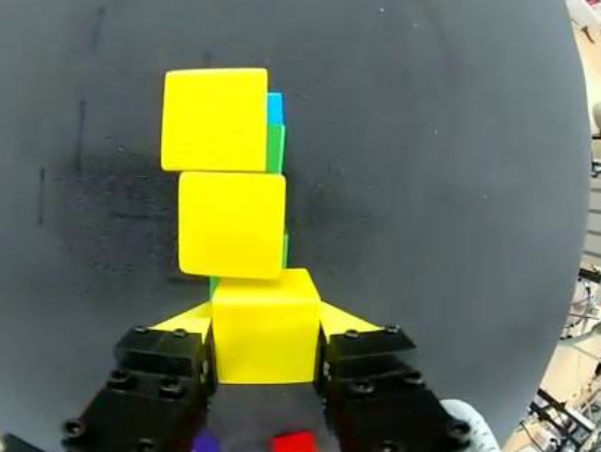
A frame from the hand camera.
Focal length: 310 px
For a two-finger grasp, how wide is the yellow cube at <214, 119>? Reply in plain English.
I'd estimate 3.0 centimeters.

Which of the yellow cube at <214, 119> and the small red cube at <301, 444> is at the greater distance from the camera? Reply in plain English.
The small red cube lies farther out.

